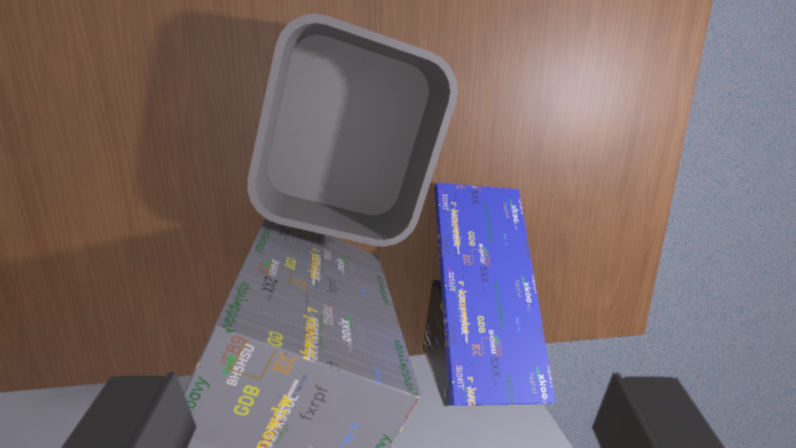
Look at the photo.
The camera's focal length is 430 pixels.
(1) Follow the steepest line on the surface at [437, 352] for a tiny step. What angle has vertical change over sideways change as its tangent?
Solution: Approx. 90°.
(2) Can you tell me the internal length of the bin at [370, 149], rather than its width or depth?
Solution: Approx. 5.4 inches.
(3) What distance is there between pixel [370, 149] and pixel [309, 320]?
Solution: Approx. 7.2 inches.
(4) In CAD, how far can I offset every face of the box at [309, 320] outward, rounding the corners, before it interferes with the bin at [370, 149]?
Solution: Approx. 0.6 inches.
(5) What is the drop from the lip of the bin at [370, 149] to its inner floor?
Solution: Approx. 2.7 inches.
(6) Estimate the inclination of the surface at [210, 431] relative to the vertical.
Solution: Approx. 90°.
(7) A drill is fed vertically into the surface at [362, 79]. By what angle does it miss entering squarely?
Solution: Approx. 0°.
